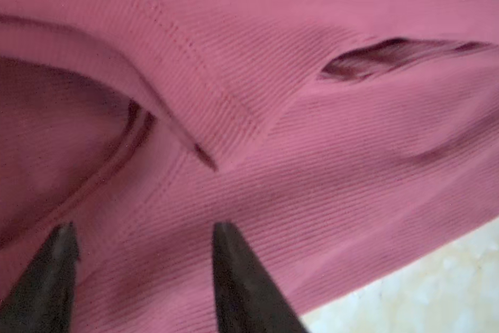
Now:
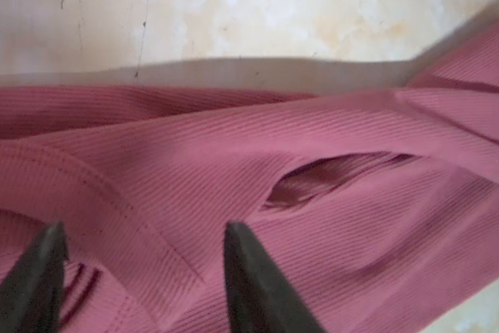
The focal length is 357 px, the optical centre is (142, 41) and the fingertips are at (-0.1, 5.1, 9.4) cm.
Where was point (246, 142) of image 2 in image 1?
[309, 4]
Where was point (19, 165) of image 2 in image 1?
out of view
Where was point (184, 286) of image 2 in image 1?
[244, 131]
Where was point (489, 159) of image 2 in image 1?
out of view
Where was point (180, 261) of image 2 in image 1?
[240, 108]
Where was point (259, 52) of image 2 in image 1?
out of view
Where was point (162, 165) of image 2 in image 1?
[222, 10]
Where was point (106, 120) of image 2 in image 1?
out of view
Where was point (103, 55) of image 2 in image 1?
out of view
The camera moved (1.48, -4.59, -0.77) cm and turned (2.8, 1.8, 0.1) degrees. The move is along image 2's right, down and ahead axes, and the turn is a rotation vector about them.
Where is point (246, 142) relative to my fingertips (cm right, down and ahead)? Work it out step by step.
Same point in image 1: (309, 4)
Lens distortion: small
With the camera's turn undone = (309, 4) rotated by (-2.8, -1.8, -0.1) degrees = (295, 22)
Shift in y = 22 − 142 = -120 px
Pixels from centre = 22 − 41 = -19 px
Depth = (focal length × move down − pixels from centre × move ahead) ÷ shift = (357 × (-4.59) − (-19) × (-0.77)) ÷ (-120) = (-1638.63 − 14.63) ÷ (-120) = -1653.26 ÷ (-120) = 13.8 cm
Right of the camera ≈ 4.0 cm
Down from the camera ≈ 3.6 cm
Offset = (right, down, depth) − fingertips = (4.0, 3.6, 13.8) − (-0.1, 5.1, 9.4) = (4.1, -1.5, 4.4) cm
Between the fingers? no
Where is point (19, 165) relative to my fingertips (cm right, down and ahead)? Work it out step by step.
Same point in image 1: out of view, so can't triangulate
Depth by eye ≈ 11.2 cm
Right of the camera ≈ -3.9 cm
Down from the camera ≈ 3.7 cm
Offset = (right, down, depth) − fingertips = (-3.9, 3.7, 11.2) − (-0.1, 5.1, 9.4) = (-3.8, -1.4, 1.8) cm
Between the fingers? no
